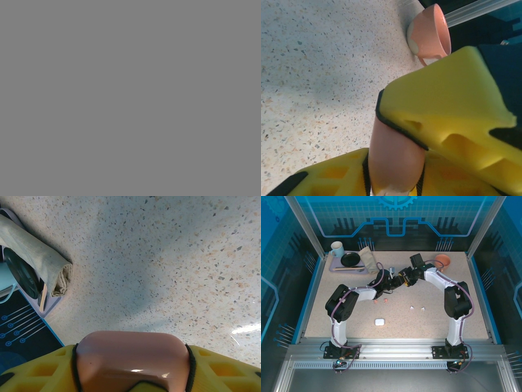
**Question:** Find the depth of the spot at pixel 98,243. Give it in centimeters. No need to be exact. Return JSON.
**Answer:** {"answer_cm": 22}

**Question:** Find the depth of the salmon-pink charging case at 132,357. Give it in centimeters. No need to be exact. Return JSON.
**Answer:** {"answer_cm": 7}

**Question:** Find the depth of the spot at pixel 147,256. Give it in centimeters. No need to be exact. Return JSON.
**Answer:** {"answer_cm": 18}

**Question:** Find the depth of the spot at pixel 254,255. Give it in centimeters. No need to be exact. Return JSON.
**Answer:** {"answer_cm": 12}

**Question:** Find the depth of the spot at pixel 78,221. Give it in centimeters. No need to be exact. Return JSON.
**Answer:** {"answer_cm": 22}

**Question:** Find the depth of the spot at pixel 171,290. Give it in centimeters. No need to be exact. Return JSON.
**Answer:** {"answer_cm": 18}

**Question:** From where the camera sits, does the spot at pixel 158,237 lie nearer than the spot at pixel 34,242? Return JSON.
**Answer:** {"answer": true}

